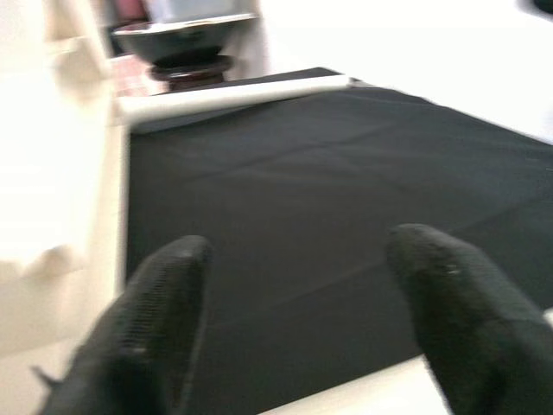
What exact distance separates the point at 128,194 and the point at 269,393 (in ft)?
0.873

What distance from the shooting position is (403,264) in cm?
8.9

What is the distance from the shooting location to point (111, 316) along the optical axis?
2.50 inches

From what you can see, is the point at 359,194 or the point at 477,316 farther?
the point at 359,194

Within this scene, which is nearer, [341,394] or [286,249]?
[341,394]

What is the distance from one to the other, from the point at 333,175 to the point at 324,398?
25.0cm

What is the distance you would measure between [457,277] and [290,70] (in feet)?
3.102

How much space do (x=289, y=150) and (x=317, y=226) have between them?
0.168 metres

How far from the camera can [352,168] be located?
1.305 feet

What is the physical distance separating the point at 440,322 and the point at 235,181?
327 millimetres

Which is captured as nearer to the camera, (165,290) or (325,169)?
(165,290)

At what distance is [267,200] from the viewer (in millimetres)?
347

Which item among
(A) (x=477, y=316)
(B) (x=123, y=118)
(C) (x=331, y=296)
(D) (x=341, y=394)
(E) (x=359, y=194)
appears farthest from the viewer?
(B) (x=123, y=118)

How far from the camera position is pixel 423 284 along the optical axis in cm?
7.8

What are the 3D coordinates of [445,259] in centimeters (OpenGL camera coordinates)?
(3.5, -1.1, -7.5)

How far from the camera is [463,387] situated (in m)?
0.066

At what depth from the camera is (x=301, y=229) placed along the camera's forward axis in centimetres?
30.3

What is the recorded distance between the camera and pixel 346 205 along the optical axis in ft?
1.093

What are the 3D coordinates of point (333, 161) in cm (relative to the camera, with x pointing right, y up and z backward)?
(6.2, 5.2, -41.5)

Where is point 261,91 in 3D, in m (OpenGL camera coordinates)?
(-0.035, 0.206, -0.634)

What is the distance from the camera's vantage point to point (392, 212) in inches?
12.57

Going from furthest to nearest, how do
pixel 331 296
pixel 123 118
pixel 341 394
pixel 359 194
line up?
pixel 123 118 > pixel 359 194 > pixel 331 296 > pixel 341 394
